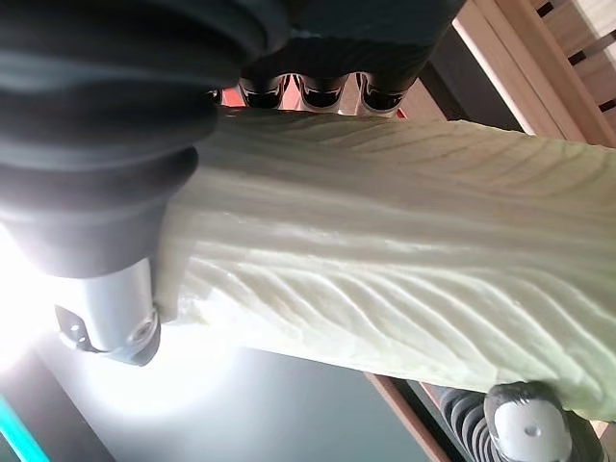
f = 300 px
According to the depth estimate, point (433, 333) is three inches from the camera.
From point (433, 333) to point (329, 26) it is three inches.
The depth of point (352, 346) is four inches.
